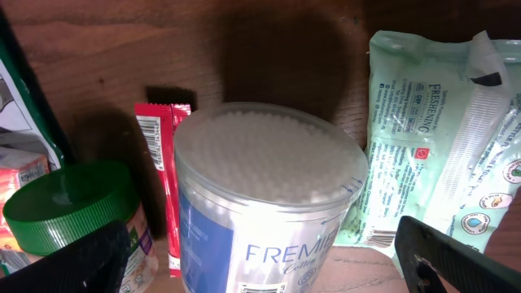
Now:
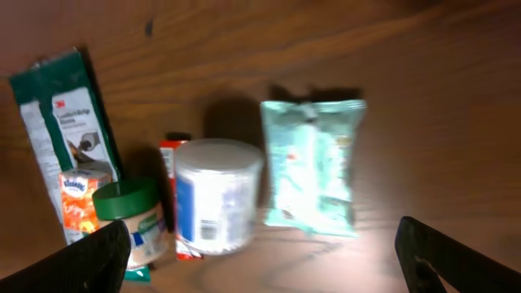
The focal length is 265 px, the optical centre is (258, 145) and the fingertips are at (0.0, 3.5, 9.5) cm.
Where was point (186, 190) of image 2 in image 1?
[211, 233]
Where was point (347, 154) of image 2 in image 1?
out of view
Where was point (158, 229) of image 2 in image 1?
[141, 252]
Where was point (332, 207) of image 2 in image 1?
[466, 235]
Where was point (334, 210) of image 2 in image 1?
[467, 240]
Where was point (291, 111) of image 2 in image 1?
[433, 57]
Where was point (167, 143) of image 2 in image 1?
[148, 108]
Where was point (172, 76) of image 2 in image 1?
out of view
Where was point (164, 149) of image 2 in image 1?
[144, 118]
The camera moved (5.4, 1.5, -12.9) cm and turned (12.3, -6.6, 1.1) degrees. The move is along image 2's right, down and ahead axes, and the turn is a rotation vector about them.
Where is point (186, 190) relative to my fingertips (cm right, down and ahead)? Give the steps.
Same point in image 1: (211, 233)
Lens distortion: small
Corrected for the turn = (211, 233) rotated by (-12.3, 6.6, -1.1) degrees = (241, 301)
Parallax in y = 301 - 190 = 111 px
Pixels from centre = 301 - 145 = 156 px
Depth = (focal length × move down - pixels from centre × move ahead) / parallax = (265 × 1.5 - 156 × (-12.9)) / 111 = (397.5 - (-2012.4)) / 111 = 2409.9 / 111 = 21.7 cm
Right of the camera = (x - centre x) × depth / focal length = (186 - 258) × 21.7 / 265 = -5.9 cm
Down from the camera = (y - centre y) × depth / focal length = (190 - 145) × 21.7 / 265 = 3.7 cm
Offset = (right, down, depth) - fingertips = (-5.9, 3.7, 21.7) - (0.0, 3.5, 9.5) = (-5.9, 0.2, 12.2) cm
Between the fingers? no
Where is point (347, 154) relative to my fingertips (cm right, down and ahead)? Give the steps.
Same point in image 1: out of view, so can't triangulate
Estimated depth ≈ 22.0 cm
Right of the camera = (x - centre x) × depth / focal length = (347 - 258) × 22.0 / 265 = 7.4 cm
Down from the camera = (y - centre y) × depth / focal length = (154 - 145) × 22.0 / 265 = 0.7 cm
Offset = (right, down, depth) - fingertips = (7.4, 0.7, 22.0) - (0.0, 3.5, 9.5) = (7.4, -2.8, 12.5) cm
Between the fingers? no
